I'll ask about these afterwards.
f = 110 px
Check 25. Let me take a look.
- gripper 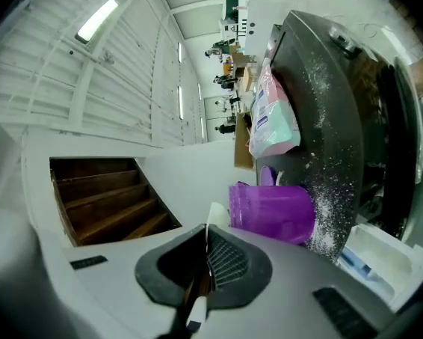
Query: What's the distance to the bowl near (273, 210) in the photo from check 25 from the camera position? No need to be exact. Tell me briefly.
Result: Maybe 0.2 m.
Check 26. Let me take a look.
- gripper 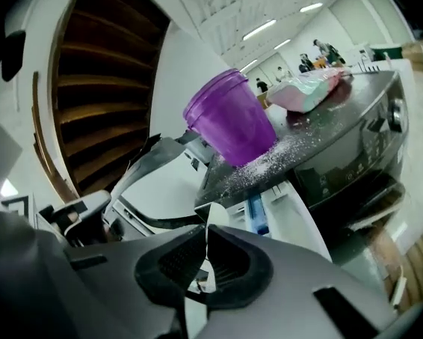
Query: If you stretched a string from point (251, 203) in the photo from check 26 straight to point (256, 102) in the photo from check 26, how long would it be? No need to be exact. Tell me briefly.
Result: Straight line: 0.2 m.
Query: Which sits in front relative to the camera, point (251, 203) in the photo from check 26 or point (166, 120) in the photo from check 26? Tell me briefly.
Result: Point (251, 203) in the photo from check 26.
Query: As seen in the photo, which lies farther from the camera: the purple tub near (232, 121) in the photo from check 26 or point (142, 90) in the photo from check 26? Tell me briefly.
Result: Point (142, 90) in the photo from check 26 lies farther out.
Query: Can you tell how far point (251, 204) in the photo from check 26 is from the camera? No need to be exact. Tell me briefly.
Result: 0.2 m from the camera.
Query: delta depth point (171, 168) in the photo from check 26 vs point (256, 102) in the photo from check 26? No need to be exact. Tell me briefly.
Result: Roughly 0.3 m farther from the camera.
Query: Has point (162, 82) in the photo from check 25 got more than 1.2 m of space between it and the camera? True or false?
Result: True
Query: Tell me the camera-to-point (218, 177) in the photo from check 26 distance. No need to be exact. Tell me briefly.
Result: About 0.3 m.
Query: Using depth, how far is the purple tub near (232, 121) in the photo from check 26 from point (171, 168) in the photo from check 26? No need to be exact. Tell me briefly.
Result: Looks like 0.3 m.
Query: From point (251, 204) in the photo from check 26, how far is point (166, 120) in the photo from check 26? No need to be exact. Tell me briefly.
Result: Roughly 1.7 m.
